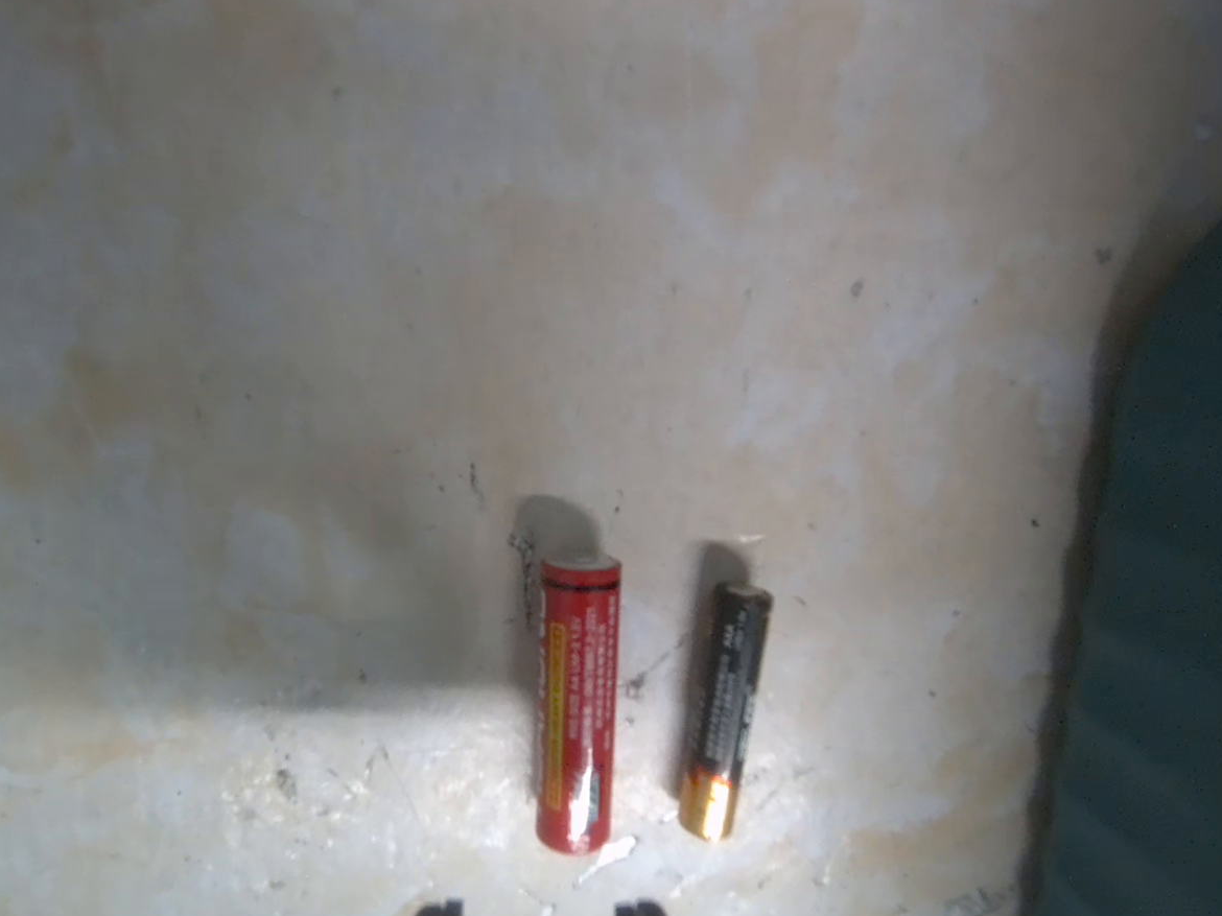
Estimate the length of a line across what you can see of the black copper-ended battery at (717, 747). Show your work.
Actual size ≈ 4.4 cm
Opposite edges: (702, 838), (745, 585)
Apparent size = √((745 − 702)² + (838 − 585)²) = 257 px
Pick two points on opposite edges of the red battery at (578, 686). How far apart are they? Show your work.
Actual size ≈ 4.8 cm
Opposite edges: (576, 853), (581, 557)
Apparent size = √((581 − 576)² + (853 − 557)²) = 296 px
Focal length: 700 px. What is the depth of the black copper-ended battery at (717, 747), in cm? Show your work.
Distance = focal length × actual size / apparent size = 700 × 4.4 / 257 = 12.0 cm
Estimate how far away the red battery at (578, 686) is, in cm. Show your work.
Distance = focal length × actual size / apparent size = 700 × 4.8 / 296 = 11.4 cm
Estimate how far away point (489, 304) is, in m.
0.112
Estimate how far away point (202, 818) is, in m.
0.125
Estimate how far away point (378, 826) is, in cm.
12.8
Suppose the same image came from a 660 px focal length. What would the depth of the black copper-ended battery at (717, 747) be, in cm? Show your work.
Distance = focal length × actual size / apparent size = 660 × 4.4 / 257 = 11.3 cm
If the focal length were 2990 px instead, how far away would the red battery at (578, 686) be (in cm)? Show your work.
Distance = focal length × actual size / apparent size = 2990 × 4.8 / 296 = 48.5 cm
